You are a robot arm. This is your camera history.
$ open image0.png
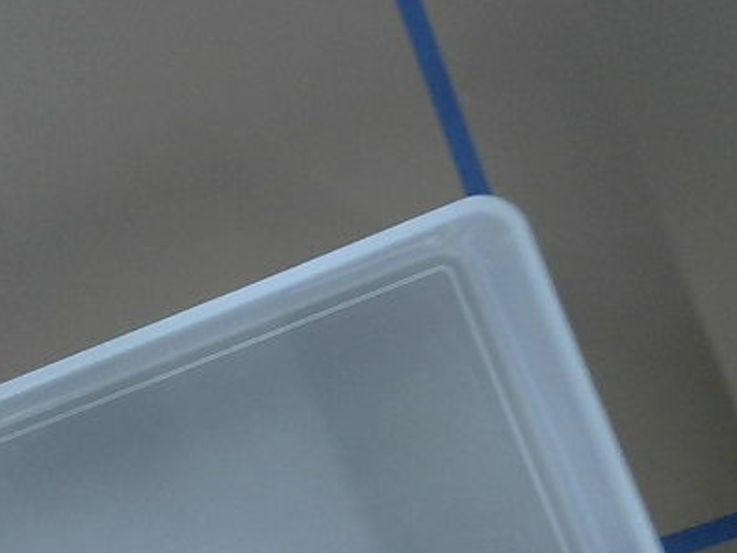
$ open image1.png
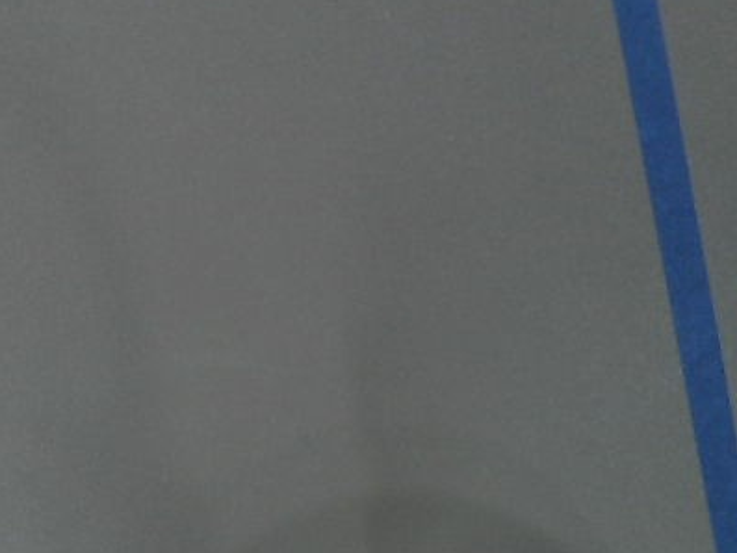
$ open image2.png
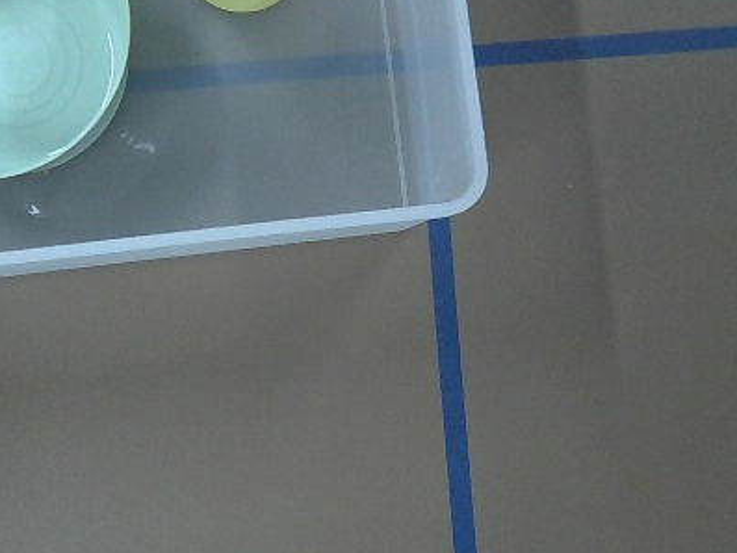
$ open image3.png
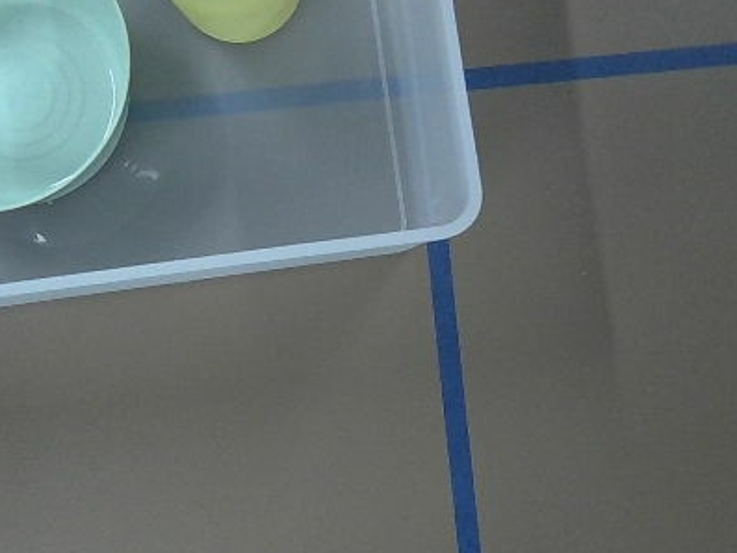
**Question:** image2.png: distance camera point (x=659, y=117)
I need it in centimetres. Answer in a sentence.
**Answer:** I'd say 40 cm.

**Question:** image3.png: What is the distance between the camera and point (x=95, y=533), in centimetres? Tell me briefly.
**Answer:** Around 38 cm.

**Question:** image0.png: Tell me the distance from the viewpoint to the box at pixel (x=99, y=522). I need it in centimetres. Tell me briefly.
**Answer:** Approximately 36 cm.

